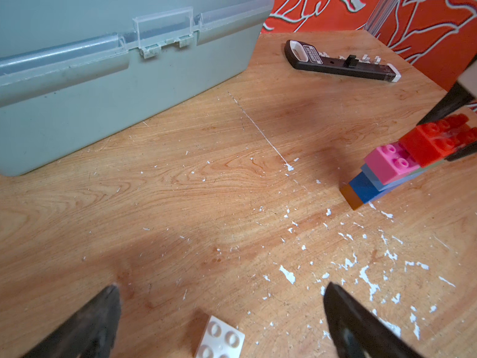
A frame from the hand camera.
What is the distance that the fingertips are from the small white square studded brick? 4.1 inches
